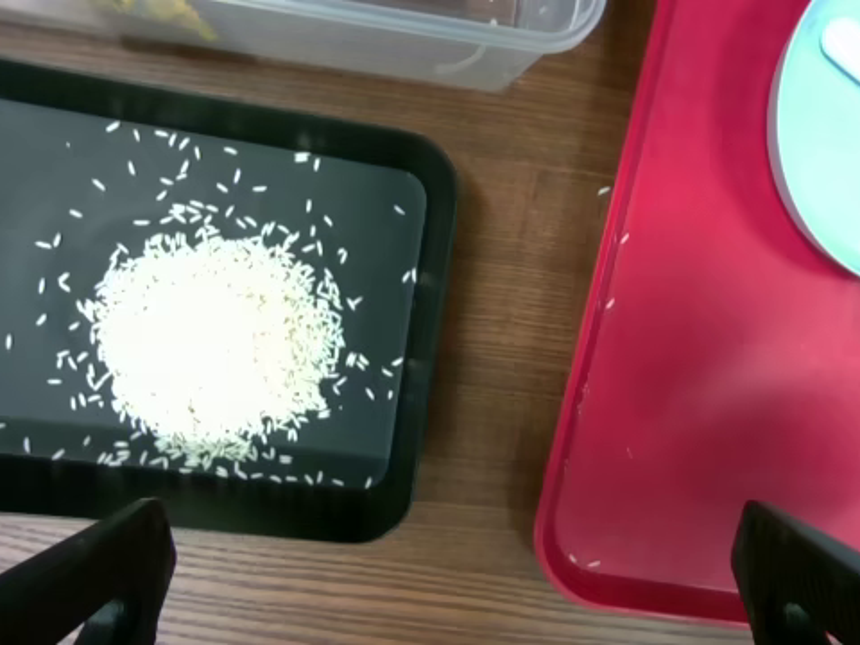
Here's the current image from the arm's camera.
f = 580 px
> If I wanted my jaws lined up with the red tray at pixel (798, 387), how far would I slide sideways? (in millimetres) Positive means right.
+196
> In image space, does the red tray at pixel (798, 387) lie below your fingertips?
no
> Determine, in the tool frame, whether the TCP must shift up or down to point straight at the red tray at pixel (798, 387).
down
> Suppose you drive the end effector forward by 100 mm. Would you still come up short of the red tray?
yes
